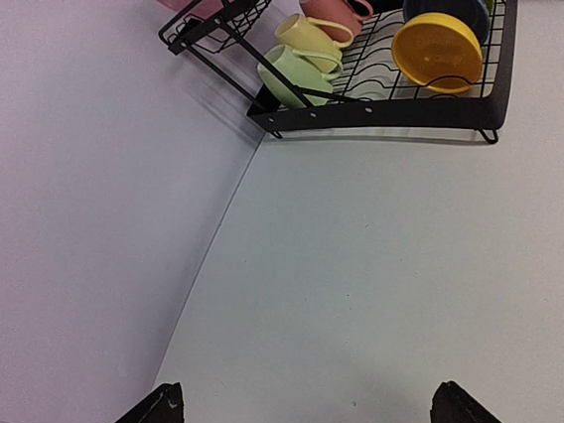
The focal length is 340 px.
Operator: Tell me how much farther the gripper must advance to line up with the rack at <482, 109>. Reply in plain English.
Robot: The gripper's remaining advance to be level with the rack at <482, 109> is 0.247 m.
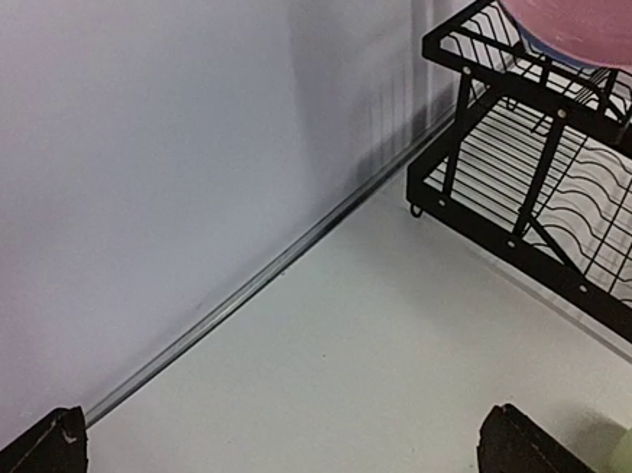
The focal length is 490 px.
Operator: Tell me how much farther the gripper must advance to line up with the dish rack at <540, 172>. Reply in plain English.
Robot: The gripper's remaining advance to be level with the dish rack at <540, 172> is 0.320 m.
